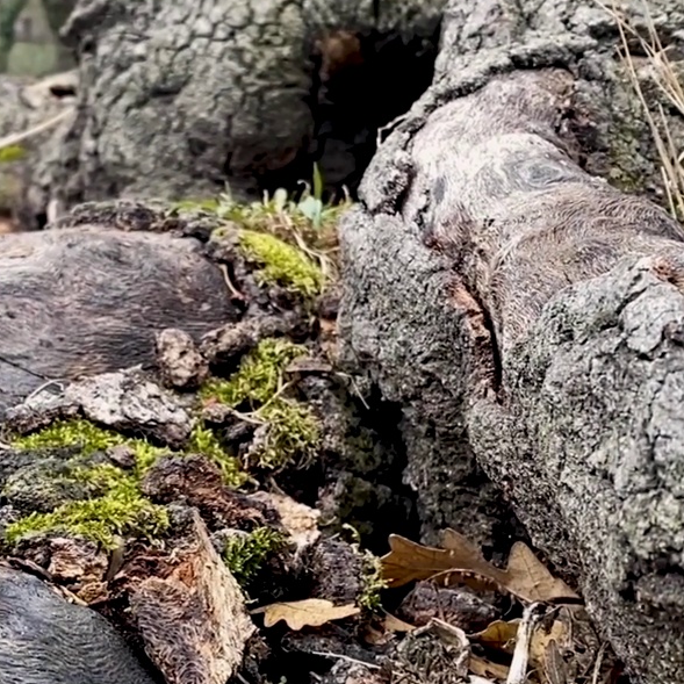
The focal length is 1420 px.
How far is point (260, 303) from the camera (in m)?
0.889
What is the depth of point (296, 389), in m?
0.826
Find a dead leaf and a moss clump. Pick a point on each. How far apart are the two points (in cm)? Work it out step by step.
Dead leaf: at (473, 568), depth ≈ 69.5 cm
Moss clump: at (95, 480), depth ≈ 68.2 cm
Gap in the image plane ≈ 18.8 cm
Depth gap = 69.5 - 68.2 = 1.3 cm
Total distance = √(gap in the image plane² + depth gap²) = √(18.8² + 1.3²) = 18.8 cm
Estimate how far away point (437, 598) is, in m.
0.690
